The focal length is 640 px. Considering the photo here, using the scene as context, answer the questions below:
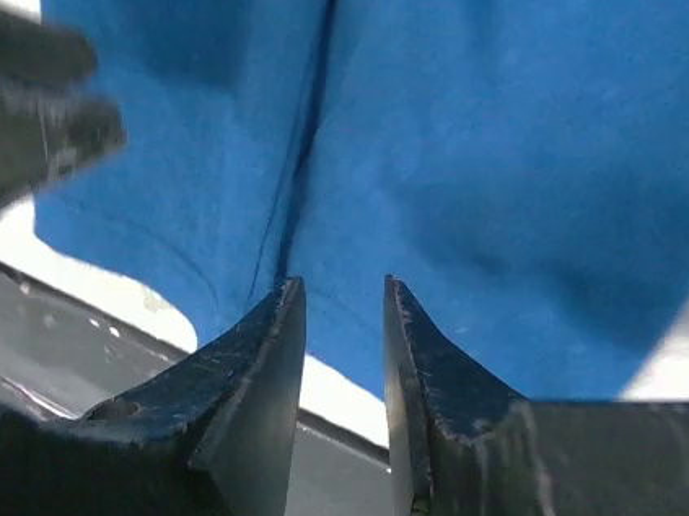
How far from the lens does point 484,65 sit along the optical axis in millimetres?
152

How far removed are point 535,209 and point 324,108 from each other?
0.063 meters

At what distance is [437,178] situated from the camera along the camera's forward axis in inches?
6.69

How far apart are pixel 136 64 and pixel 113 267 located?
3.15 inches

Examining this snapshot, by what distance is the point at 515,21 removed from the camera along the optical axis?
5.61 inches

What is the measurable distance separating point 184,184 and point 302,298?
0.083 meters

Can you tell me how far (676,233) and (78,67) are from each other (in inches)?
6.08

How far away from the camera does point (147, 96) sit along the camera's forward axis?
20.4 centimetres

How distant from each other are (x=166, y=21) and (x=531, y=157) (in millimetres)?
114

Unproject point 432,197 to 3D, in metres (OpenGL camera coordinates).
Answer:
(0.024, 0.017, -0.173)

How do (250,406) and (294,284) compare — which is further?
(294,284)

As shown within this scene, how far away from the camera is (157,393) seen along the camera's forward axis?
0.085 metres

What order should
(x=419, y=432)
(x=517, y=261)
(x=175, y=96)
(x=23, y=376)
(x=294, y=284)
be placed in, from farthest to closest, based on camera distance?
(x=23, y=376) → (x=175, y=96) → (x=517, y=261) → (x=294, y=284) → (x=419, y=432)

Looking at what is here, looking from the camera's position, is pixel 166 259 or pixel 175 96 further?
pixel 166 259

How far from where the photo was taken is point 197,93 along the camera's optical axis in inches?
7.67

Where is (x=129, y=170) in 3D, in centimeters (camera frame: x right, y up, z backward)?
(-7.4, 3.0, -22.1)

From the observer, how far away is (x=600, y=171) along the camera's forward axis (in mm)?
150

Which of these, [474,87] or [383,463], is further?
[383,463]

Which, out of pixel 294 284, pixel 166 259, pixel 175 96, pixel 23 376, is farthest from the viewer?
pixel 23 376

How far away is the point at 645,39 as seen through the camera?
0.427 feet

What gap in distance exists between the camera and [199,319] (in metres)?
0.232

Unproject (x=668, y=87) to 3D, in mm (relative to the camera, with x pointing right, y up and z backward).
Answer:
(70, 37, -133)

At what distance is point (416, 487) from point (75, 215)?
0.206 metres
